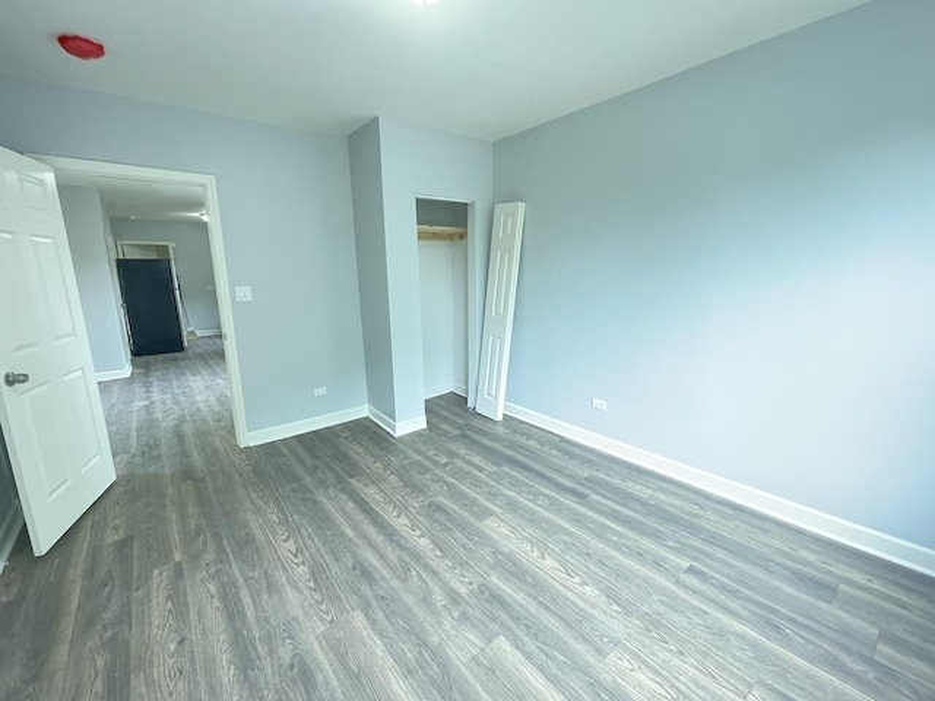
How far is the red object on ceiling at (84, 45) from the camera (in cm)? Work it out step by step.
Endpoints: (56, 39), (104, 55)
Real span ~ 25.2 cm
Apparent span = sqrt((104 - 56)**2 + (55 - 39)**2) = 51 px
Focal length ~ 400 px
Depth = focal length * real span / apparent span = 400 * 25.2 / 51 = 197.6 cm
